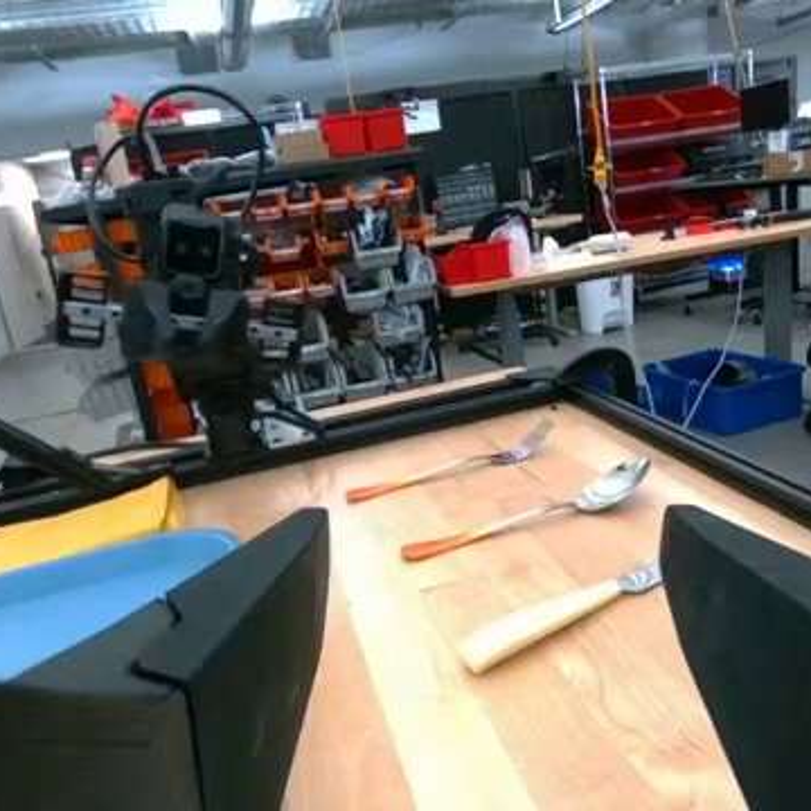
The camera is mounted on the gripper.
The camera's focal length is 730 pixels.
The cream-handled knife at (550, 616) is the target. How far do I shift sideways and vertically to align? 63 millimeters right / 202 millimeters down.
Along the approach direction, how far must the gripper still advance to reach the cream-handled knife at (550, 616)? 253 millimeters.
